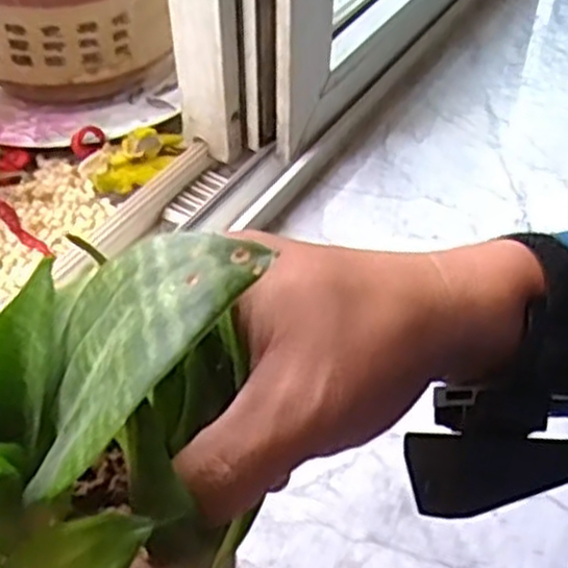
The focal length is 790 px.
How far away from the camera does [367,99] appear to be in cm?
64.1

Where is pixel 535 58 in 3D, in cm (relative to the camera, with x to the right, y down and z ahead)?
(23.3, -20.9, 69.2)

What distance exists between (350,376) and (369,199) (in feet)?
1.150

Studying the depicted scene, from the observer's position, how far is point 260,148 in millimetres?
578

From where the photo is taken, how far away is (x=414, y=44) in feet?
2.287

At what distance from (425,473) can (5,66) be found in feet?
1.495

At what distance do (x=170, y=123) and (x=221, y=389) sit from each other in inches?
16.03

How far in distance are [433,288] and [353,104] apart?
0.407m

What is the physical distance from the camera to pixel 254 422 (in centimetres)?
23.5

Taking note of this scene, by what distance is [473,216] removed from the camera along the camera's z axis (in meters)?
0.565

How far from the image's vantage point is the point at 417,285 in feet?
0.830

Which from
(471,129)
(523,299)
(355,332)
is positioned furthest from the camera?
(471,129)

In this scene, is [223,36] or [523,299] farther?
[223,36]

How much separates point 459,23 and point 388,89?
5.18 inches

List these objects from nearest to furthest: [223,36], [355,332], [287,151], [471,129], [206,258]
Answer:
[206,258] → [355,332] → [223,36] → [287,151] → [471,129]

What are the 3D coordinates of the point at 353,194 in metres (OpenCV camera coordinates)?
(0.052, -0.067, 0.575)

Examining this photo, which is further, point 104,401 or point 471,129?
point 471,129

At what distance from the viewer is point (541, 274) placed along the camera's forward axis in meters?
0.270

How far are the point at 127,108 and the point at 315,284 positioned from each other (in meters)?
0.438

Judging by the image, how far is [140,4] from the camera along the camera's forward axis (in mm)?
576

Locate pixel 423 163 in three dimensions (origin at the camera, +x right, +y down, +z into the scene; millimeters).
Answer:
(108, -94, 597)

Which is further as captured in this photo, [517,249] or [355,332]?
[517,249]

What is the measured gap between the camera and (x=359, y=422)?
0.792 feet
